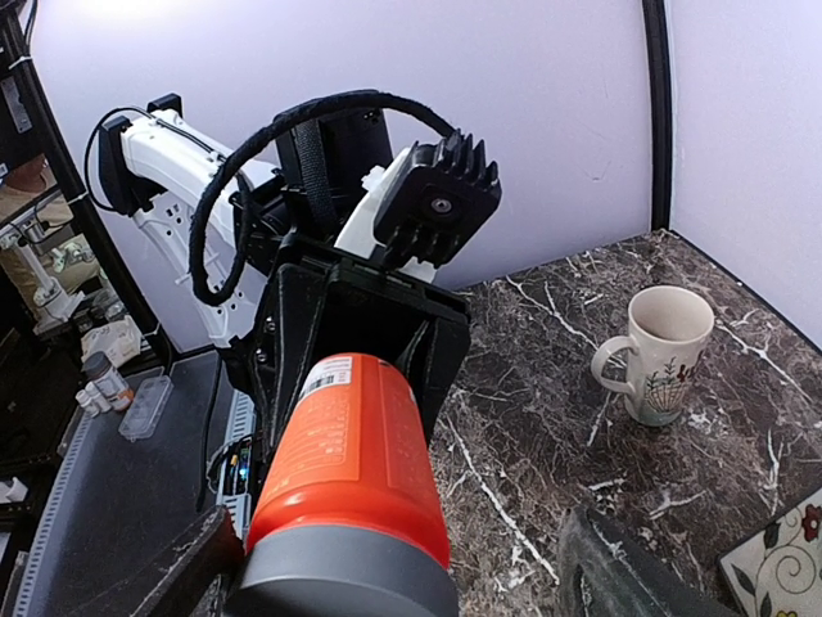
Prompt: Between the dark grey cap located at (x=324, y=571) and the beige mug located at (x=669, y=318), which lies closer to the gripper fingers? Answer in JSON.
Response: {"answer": "dark grey cap"}

